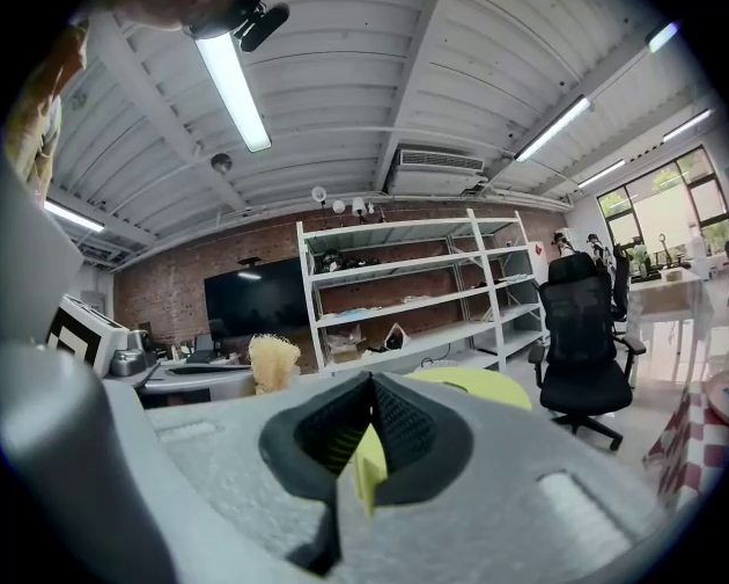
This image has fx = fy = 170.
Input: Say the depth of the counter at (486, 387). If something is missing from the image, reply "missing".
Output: 0.53 m.
